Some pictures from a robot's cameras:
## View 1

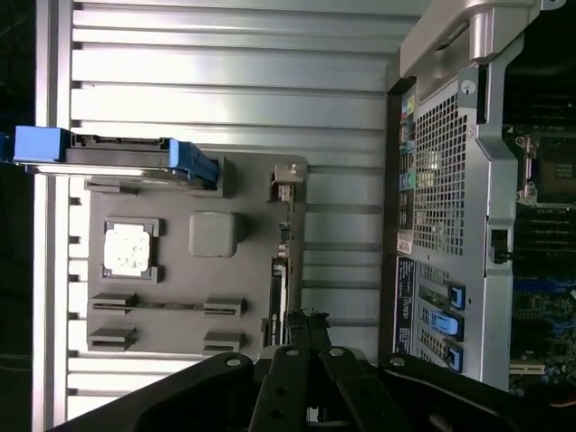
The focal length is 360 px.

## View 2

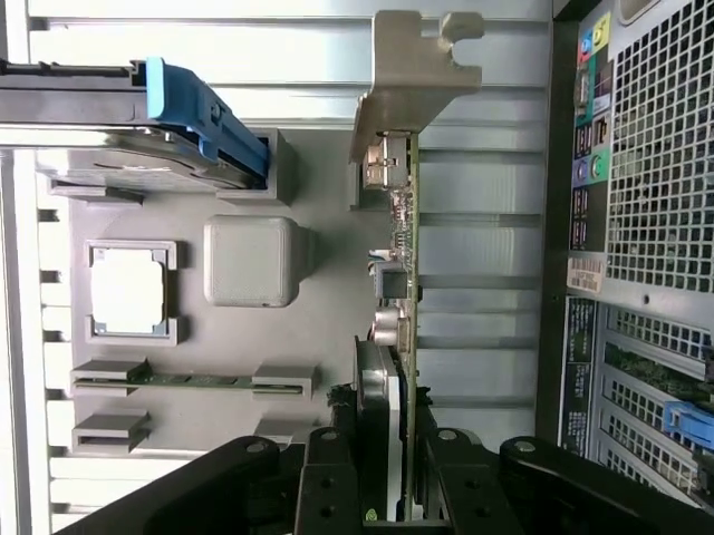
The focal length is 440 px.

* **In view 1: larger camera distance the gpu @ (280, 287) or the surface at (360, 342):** The surface at (360, 342).
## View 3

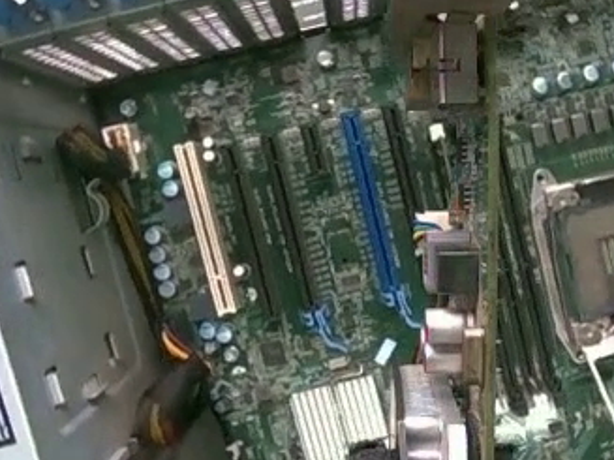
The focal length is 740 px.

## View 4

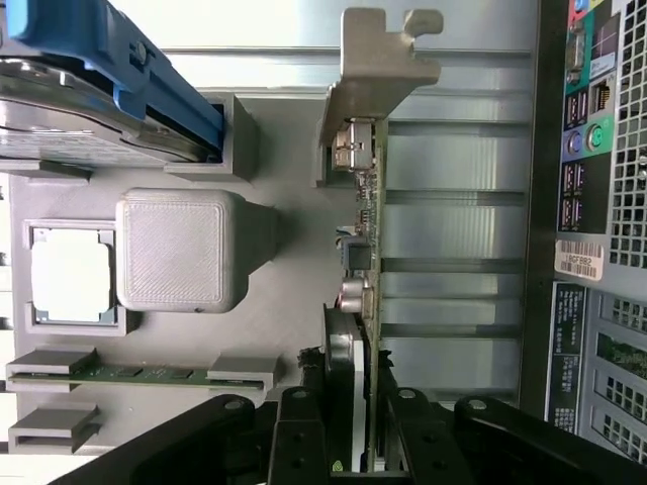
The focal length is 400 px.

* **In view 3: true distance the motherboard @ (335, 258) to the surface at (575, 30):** 16.6 centimeters.
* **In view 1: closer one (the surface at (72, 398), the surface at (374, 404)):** The surface at (374, 404).
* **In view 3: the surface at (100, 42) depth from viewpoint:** 29.7 centimeters.
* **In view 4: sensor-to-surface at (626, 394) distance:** 18.9 centimeters.
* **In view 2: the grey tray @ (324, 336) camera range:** 28.0 centimeters.
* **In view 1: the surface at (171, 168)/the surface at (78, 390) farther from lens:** The surface at (78, 390).
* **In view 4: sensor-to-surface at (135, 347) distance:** 23.4 centimeters.
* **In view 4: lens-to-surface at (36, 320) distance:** 22.2 centimeters.
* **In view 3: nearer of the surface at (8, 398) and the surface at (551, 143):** The surface at (8, 398).
